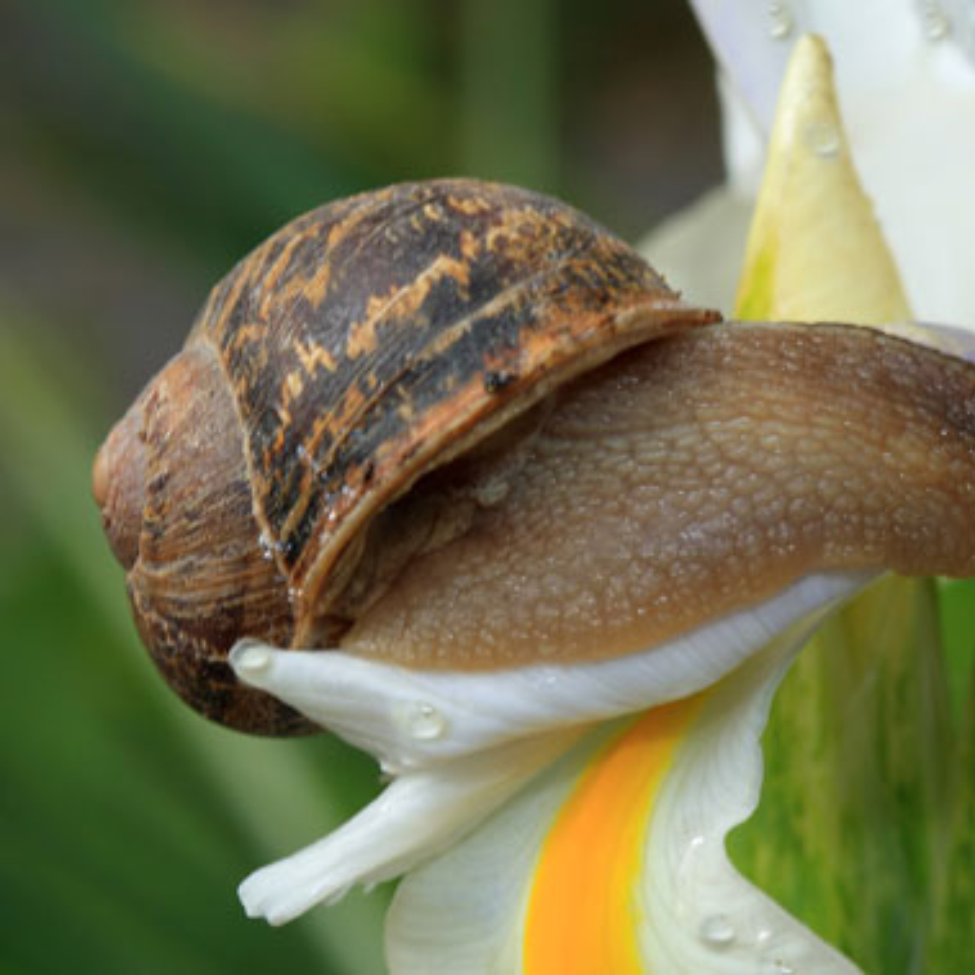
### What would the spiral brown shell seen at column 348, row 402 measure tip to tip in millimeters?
About 30mm

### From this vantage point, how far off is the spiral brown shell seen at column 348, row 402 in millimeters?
About 137mm

